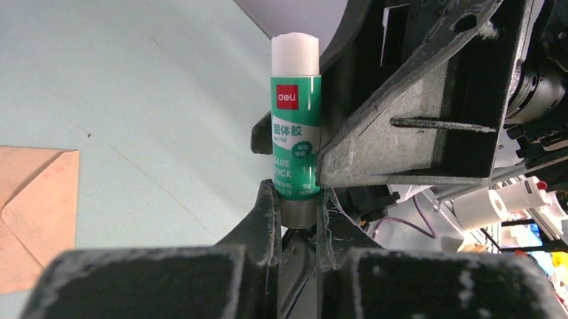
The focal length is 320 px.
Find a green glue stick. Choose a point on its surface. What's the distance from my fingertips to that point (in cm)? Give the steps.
Where the fingertips would meet: pixel (304, 192), depth ≈ 14.9 cm
Green glue stick: pixel (295, 79), depth ≈ 11.9 cm
Ahead = object depth − fingertip depth = 11.9 − 14.9 = -3.0 cm
Right of the fingertips ≈ -0.3 cm
Down from the fingertips ≈ -4.6 cm
Total distance = √(ahead² + right² + down²) = √((-3.0)² + (-0.3)² + (-4.6)²) = 5.5 cm
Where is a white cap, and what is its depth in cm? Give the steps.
Location: (293, 46)
Edge pixels: (271, 54), (318, 54)
Size in pixels = 318 − 271 = 47 px
Actual size ≈ 1.8 cm
Distance from the camera = focal length × actual size ÷ size in pixels = 320 × 1.8 ÷ 47 = 12.3 cm
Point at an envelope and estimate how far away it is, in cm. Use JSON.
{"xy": [35, 172], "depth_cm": 37.3}
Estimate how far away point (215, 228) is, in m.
0.47
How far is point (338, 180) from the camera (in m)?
0.12
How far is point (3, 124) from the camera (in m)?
0.38
